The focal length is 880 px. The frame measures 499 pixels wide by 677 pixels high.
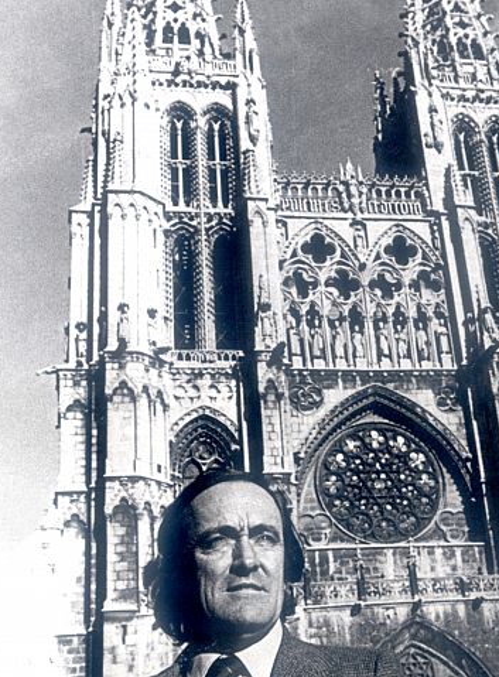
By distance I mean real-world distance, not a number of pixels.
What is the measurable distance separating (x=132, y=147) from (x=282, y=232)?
309cm

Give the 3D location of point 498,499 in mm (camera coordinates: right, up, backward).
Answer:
(3223, -2088, -11090)

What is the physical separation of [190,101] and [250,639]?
14593 mm

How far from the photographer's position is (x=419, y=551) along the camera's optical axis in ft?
33.1

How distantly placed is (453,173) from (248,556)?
13.6 metres

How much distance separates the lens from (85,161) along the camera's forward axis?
12519mm

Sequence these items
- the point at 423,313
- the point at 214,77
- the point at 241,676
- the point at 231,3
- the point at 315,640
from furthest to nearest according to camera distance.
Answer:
the point at 214,77
the point at 423,313
the point at 231,3
the point at 315,640
the point at 241,676

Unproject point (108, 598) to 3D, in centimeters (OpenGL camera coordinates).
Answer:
(-144, -266, -896)

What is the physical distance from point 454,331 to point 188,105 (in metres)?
6.98

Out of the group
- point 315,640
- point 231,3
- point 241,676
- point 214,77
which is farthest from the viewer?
point 214,77

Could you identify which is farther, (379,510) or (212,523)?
(379,510)

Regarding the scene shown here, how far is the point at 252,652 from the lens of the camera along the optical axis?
11.3 feet

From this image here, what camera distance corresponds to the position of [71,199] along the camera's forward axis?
8691mm

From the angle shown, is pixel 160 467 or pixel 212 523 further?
pixel 160 467

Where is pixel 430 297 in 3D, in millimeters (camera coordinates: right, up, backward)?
(2884, 654, -13865)

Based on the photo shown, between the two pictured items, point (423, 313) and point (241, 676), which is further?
point (423, 313)

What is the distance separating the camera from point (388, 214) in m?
15.7

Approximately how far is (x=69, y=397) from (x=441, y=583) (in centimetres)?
488

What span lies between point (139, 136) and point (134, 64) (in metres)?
1.26

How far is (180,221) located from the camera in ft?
50.8

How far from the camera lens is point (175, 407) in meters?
11.7

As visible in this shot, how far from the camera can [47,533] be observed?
7498mm

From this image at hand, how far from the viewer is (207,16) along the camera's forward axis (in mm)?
18988
